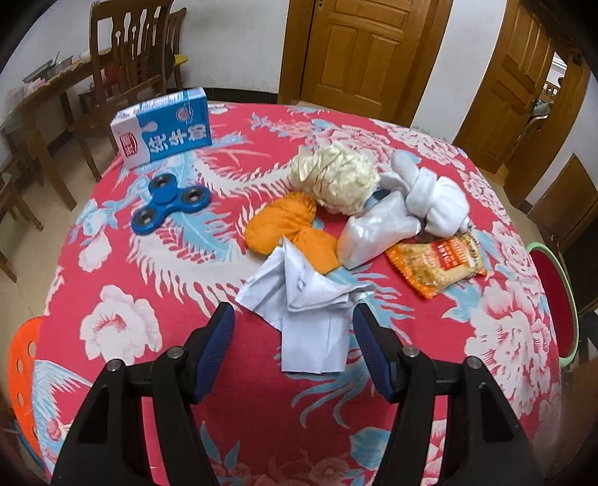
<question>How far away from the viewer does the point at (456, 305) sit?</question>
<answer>15.1 centimetres</answer>
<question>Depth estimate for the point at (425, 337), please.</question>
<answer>13.5 centimetres</answer>
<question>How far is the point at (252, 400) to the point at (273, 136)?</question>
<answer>26.4 centimetres</answer>
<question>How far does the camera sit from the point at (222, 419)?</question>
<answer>9.7 centimetres</answer>
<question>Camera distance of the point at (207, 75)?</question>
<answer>138.2 centimetres</answer>
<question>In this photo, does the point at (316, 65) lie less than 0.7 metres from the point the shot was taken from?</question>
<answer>No</answer>
